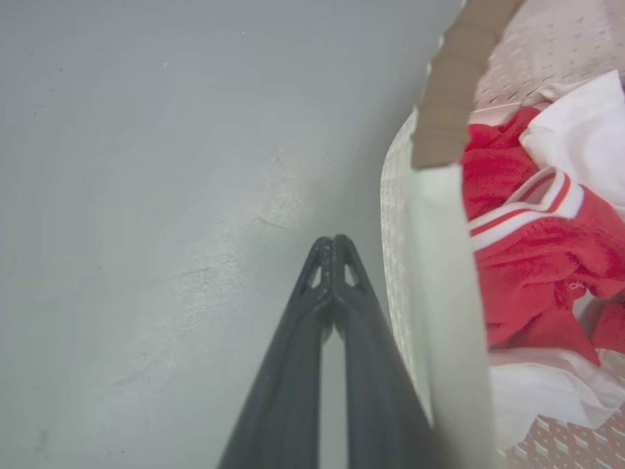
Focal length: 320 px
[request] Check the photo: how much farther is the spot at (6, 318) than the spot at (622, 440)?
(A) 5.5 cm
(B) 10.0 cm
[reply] (B) 10.0 cm
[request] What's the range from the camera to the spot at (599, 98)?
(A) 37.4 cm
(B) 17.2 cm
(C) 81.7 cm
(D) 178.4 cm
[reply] (B) 17.2 cm
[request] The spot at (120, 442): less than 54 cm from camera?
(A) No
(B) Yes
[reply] (B) Yes
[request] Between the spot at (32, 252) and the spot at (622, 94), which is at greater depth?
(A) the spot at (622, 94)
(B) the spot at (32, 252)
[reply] (B) the spot at (32, 252)
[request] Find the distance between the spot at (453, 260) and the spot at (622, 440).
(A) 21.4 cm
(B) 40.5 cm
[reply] (A) 21.4 cm
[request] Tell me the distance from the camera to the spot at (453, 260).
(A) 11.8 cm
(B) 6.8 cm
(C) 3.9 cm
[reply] (B) 6.8 cm
